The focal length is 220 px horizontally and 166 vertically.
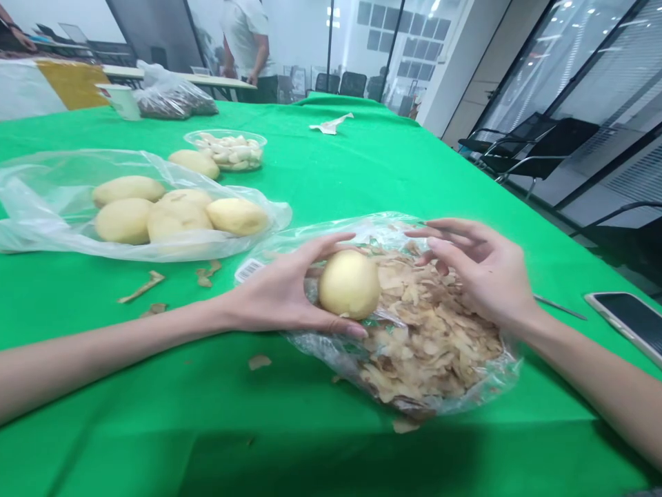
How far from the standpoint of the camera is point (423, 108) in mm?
3711

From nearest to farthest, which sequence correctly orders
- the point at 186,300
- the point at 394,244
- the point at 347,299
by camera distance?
1. the point at 347,299
2. the point at 186,300
3. the point at 394,244

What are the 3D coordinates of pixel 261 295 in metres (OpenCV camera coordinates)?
(-0.051, 0.046, 0.169)

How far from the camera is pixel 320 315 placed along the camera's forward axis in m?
0.166

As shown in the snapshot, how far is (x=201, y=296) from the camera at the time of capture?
0.222 m

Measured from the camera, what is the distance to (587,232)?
3.821 feet

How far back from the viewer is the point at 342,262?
18.8cm

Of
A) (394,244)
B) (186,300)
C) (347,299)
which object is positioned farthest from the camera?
(394,244)

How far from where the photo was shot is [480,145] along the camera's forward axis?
2.104m

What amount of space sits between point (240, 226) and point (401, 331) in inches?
9.03

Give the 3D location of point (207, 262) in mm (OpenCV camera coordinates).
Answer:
(-136, 21, 258)

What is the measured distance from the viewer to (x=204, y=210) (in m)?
0.270

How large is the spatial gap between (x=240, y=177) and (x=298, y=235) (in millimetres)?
279

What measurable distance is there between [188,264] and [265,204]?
0.130 metres

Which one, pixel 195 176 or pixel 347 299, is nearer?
pixel 347 299

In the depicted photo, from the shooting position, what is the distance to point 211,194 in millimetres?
311

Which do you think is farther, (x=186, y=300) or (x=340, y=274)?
(x=186, y=300)

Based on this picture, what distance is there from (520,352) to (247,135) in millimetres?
626

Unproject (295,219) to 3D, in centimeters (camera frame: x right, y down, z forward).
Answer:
(-5.3, -6.0, 34.1)

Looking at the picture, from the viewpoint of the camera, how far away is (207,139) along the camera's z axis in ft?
1.437

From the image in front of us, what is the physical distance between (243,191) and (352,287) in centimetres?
23.0

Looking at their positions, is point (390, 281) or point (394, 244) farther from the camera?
point (394, 244)

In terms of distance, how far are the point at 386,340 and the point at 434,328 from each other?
0.050m
